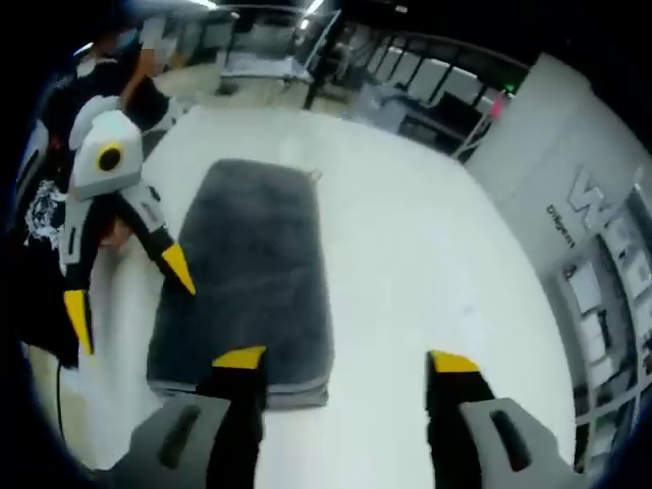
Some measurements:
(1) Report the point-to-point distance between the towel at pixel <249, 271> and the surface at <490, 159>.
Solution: They're about 278.0 cm apart.
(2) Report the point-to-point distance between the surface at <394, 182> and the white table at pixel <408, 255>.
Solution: They're about 22.4 cm apart.
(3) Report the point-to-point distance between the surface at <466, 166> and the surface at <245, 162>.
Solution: They're about 277.9 cm apart.
